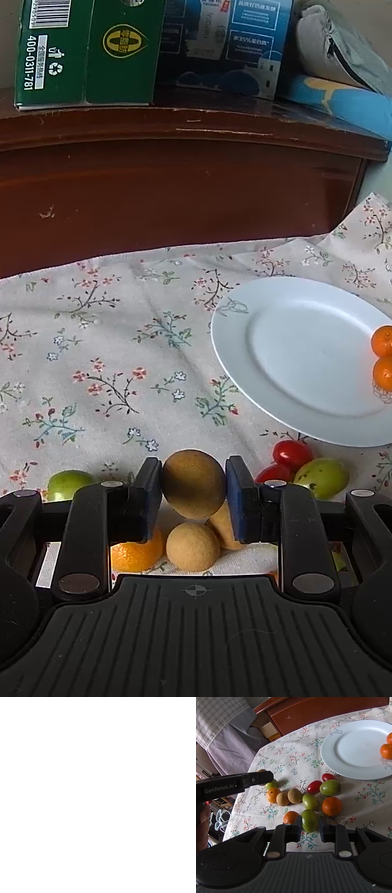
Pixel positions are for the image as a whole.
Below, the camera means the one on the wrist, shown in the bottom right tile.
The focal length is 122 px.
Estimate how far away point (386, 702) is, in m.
0.260
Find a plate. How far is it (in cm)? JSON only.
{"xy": [351, 765], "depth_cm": 22.1}
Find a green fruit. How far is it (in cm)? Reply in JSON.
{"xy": [310, 820], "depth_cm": 14.5}
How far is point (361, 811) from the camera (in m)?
0.169
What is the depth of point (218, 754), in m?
0.511
